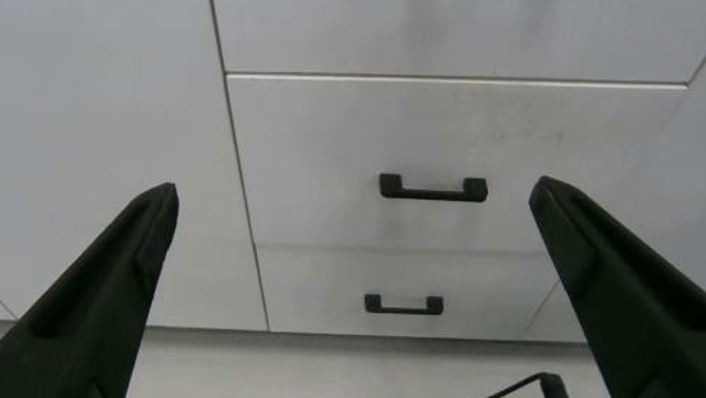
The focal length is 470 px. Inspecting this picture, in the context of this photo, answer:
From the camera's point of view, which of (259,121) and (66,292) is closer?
(66,292)

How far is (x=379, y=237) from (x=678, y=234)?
0.32 m

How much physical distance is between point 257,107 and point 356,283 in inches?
10.60

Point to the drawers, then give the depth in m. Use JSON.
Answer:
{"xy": [441, 131], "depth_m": 0.417}

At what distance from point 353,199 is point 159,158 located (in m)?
0.19

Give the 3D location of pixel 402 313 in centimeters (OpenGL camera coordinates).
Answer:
(6.2, -15.0, -60.6)

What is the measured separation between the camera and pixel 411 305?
1.997 feet

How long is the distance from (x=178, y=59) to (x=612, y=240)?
13.49 inches

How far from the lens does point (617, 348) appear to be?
0.10 metres

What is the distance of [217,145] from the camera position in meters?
0.42

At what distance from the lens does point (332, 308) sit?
614mm

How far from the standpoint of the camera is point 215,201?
0.47 m

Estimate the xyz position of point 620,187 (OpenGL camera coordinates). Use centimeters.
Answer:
(25.6, 1.0, -46.7)

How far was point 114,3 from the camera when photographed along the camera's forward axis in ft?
1.08

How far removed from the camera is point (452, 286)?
22.83 inches

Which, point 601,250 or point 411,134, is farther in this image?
point 411,134

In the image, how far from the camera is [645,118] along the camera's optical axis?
0.41m

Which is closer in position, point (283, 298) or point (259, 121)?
point (259, 121)
